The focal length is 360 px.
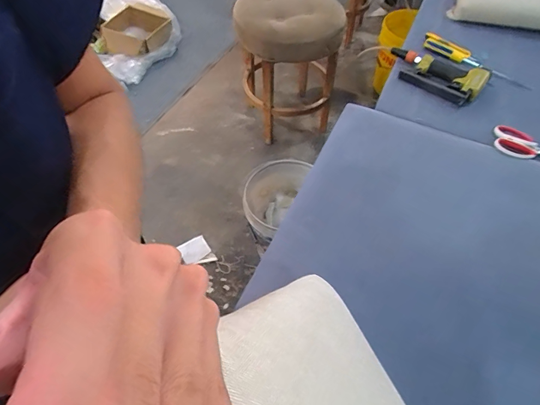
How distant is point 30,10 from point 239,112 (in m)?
1.840

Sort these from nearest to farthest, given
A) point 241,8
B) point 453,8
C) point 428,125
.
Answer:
1. point 428,125
2. point 453,8
3. point 241,8

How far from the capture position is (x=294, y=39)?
1463 millimetres

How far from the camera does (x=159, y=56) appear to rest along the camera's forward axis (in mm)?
2294

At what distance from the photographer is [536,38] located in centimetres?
96.7

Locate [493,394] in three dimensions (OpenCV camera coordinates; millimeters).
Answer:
(320, 274, 489)

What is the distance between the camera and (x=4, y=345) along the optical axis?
127 mm

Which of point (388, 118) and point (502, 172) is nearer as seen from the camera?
point (502, 172)

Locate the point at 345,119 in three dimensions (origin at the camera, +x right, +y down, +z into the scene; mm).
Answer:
(183, -198, 862)

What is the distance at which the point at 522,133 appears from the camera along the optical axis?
76.3 cm

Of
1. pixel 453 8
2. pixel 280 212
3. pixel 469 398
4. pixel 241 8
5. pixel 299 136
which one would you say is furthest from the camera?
pixel 299 136

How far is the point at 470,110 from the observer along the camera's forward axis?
842 millimetres

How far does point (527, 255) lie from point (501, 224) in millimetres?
69

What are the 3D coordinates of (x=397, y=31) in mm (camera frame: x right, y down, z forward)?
(661, -877, 1840)

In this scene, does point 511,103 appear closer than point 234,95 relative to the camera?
Yes

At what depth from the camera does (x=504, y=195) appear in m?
0.670

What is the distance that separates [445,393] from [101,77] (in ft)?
1.915

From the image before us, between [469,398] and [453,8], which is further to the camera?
[453,8]

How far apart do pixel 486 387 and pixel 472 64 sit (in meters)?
0.793

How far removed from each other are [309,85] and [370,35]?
0.685 m

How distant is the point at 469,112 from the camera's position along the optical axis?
0.838 metres

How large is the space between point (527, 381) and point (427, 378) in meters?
0.144

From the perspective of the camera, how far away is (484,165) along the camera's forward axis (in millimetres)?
714
